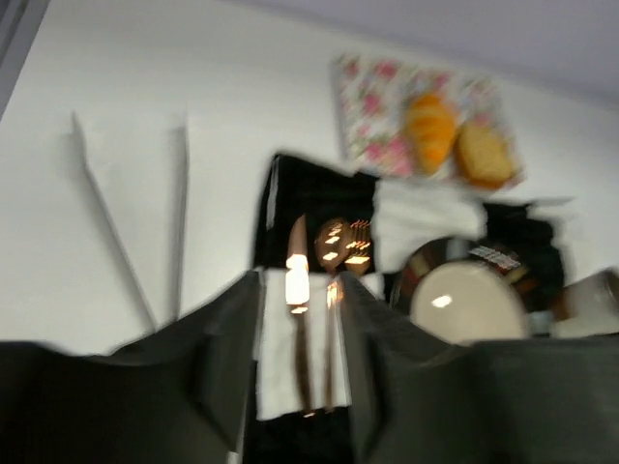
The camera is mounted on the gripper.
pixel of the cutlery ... (329,279)
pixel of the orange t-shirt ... no orange t-shirt visible
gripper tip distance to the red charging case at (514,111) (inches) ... no red charging case in this image
